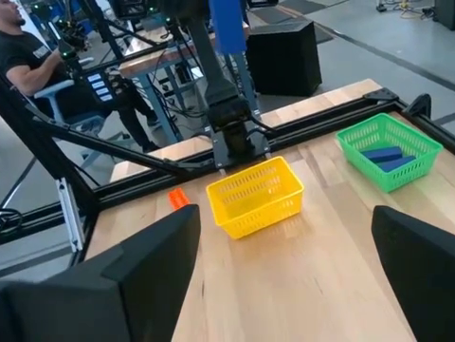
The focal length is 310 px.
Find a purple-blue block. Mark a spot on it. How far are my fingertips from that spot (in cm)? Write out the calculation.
Where the fingertips would meet: pixel (289, 221), depth: about 10.9 cm
Purple-blue block: pixel (390, 153), depth: about 55.8 cm
Forward = object depth - fingertip depth = 55.8 - 10.9 = 44.9 cm
Right of the fingertips: about 22.7 cm
Down from the fingertips: about -4.7 cm
Distance = sqrt(forward^2 + right^2 + down^2) = sqrt(44.9^2 + 22.7^2 + (-4.7)^2) = 50.5 cm
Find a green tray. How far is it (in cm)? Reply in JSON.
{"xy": [379, 132], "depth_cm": 61.6}
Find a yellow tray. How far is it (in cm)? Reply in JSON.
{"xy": [255, 198], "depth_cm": 58.6}
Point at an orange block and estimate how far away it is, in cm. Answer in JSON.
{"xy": [177, 198], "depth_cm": 62.9}
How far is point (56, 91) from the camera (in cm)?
185.6
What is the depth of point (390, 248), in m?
0.09
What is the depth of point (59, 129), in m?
0.58
